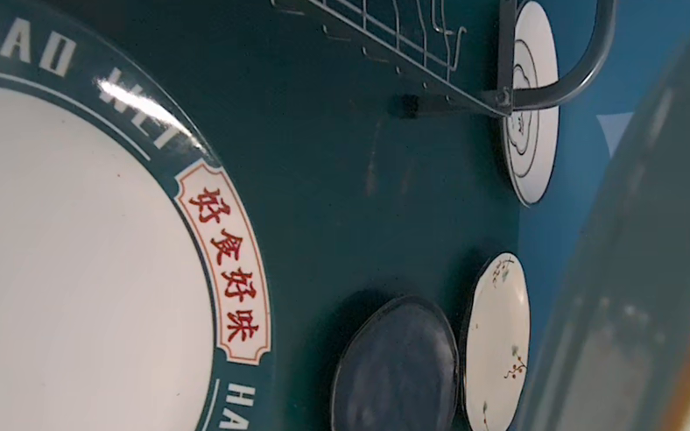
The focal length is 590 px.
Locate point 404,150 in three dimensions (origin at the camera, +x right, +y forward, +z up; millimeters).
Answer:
(47, 464, 42)

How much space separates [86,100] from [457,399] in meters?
0.387

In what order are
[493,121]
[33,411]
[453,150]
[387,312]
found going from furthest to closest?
[493,121], [453,150], [387,312], [33,411]

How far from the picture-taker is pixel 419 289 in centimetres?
49.2

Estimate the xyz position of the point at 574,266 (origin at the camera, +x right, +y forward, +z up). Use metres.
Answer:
(0.030, 0.073, -0.006)

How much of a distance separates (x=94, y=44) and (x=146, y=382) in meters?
0.117

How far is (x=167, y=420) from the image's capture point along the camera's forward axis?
0.268 meters

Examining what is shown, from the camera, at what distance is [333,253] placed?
1.288 feet

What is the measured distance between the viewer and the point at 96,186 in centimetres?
25.6

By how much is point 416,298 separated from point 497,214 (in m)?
0.228

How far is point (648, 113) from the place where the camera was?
0.072m

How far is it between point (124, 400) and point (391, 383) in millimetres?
220

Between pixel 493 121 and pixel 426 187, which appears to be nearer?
pixel 426 187

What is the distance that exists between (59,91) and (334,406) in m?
0.208

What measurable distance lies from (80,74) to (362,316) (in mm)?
225

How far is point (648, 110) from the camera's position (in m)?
0.072

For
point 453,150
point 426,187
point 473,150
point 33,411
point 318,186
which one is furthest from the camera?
point 473,150

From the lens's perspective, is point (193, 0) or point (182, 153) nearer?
point (182, 153)

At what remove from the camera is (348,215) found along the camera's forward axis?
406mm

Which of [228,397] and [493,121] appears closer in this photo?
[228,397]

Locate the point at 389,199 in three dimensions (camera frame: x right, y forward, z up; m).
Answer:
(0.035, 0.447, 0.008)

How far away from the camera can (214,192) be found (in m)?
0.290

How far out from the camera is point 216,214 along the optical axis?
0.955 feet
